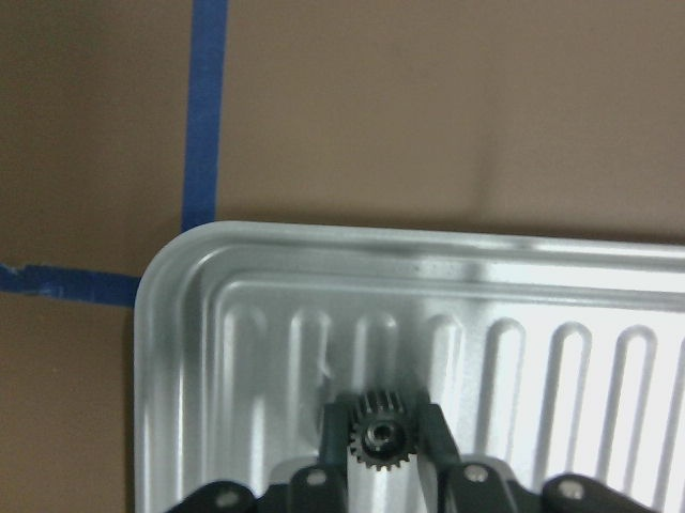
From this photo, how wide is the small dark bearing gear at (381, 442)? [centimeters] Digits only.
1.8
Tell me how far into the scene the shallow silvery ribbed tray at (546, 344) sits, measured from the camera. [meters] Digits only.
0.153
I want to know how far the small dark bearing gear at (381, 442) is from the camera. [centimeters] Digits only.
14.5
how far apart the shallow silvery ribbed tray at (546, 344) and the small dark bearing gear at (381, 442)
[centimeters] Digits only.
5.9
